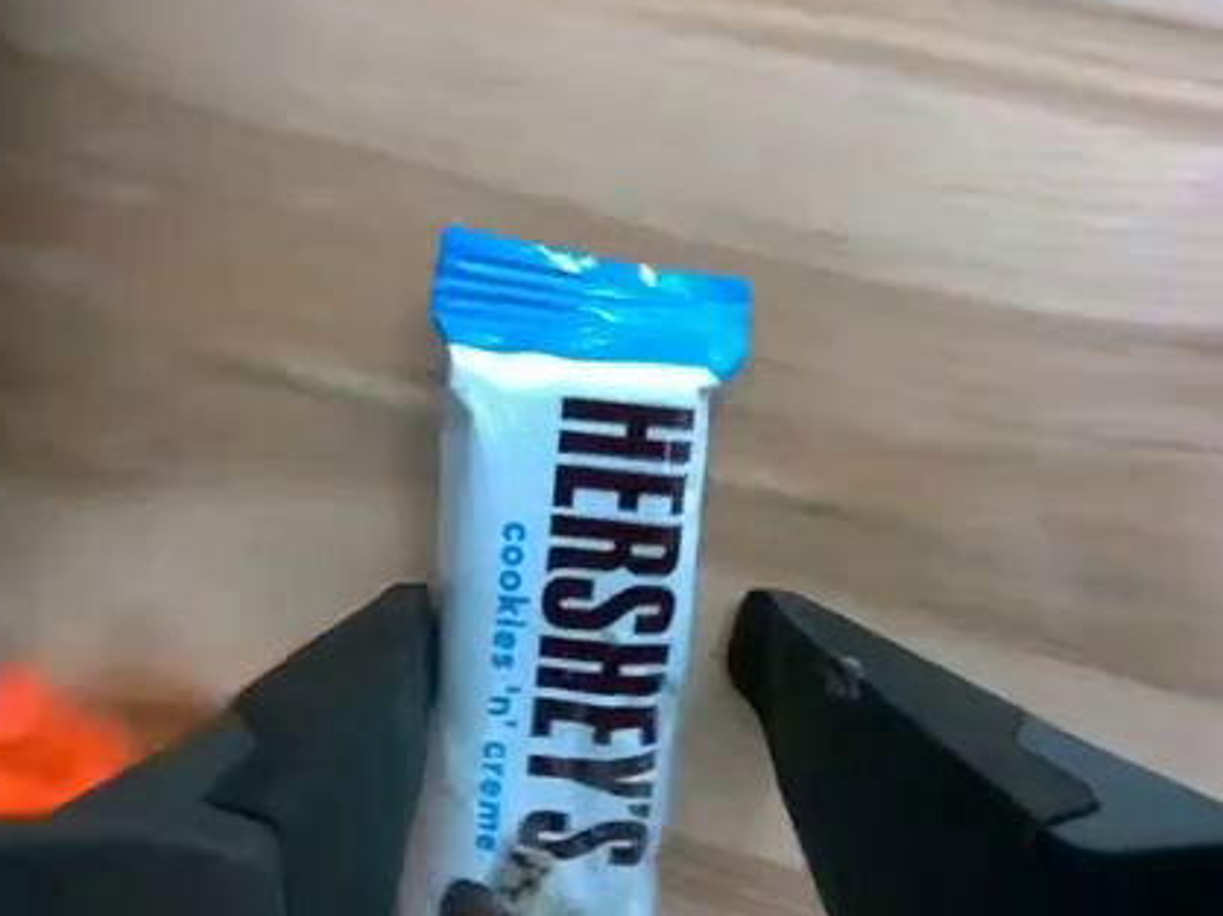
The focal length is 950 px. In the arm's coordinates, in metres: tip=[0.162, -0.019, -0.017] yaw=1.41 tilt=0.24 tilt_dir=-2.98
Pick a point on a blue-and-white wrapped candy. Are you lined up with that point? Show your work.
Blue-and-white wrapped candy: pixel (574, 639)
Going straight down, the gripper lands at: (614, 635)
Offset right in the picture: about -0.004 m
Offset up in the picture: about 0.004 m
Picture right, in the arm's axes = (cos(yaw), sin(yaw)) = (cos(1.41), sin(1.41)) = (0.160, 0.987)
Picture up, in the arm's axes = (-sin(yaw), cos(yaw)) = (-0.987, 0.160)
Move = offset right * picture right + offset up * picture up = -0.004 * (0.160, 0.987) + 0.004 * (-0.987, 0.160) = (-0.005, -0.003) m
Target = tip + move = (0.162, -0.019) + (-0.005, -0.003) = (0.157, -0.022) m
Distance to move = sqrt((-0.005)^2 + (-0.003)^2) = 0.006 m
Lined up (within 0.02 m)? 0.006 < 0.02, so yes
